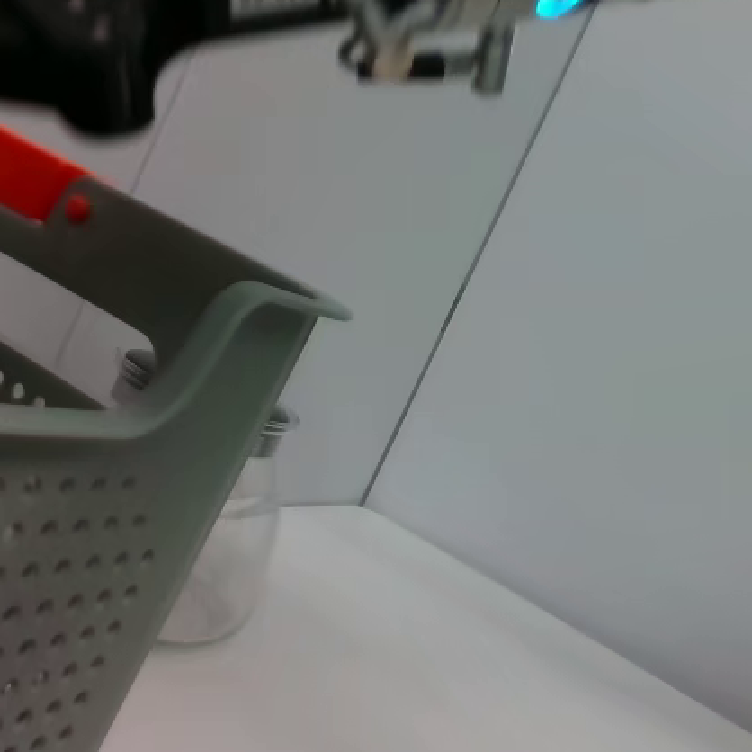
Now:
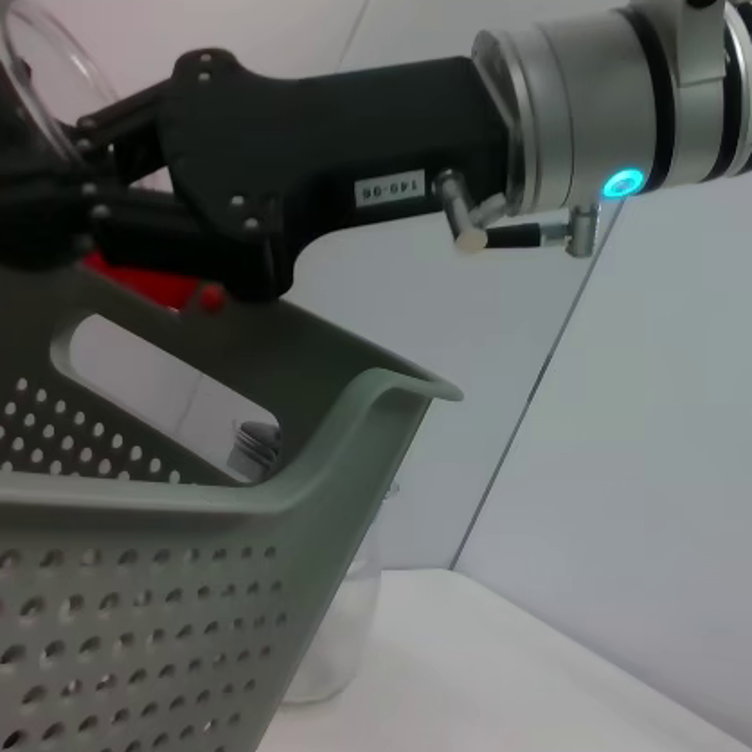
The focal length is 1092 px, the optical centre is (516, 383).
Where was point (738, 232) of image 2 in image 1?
[654, 164]
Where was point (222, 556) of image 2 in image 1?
[72, 487]
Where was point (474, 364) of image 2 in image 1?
[382, 295]
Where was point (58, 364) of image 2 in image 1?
out of view
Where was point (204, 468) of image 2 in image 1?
[68, 393]
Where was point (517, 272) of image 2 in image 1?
[427, 200]
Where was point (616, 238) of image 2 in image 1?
[530, 167]
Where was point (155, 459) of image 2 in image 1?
[18, 384]
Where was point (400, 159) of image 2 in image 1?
moved
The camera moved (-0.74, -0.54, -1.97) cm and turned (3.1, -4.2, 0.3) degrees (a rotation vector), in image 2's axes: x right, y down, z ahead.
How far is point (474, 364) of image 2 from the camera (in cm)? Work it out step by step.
In image 1: (382, 295)
Lens distortion: small
Corrected for the turn = (382, 295) rotated by (-3.1, 4.2, -0.3) degrees = (463, 355)
Disparity in x = 463 - 474 = -11 px
Pixels from centre = 463 - 516 = -53 px
Depth = (focal length · move right - pixels from centre · move ahead) / disparity = (1092 · (-0.74) - (-53) · (-1.97)) / (-11) = (-808.08 - 104.41) / (-11) = -912.49 / (-11) = 83.0 cm
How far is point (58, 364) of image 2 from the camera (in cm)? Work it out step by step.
In image 1: out of view, so can't triangulate
Depth ≈ 41.5 cm
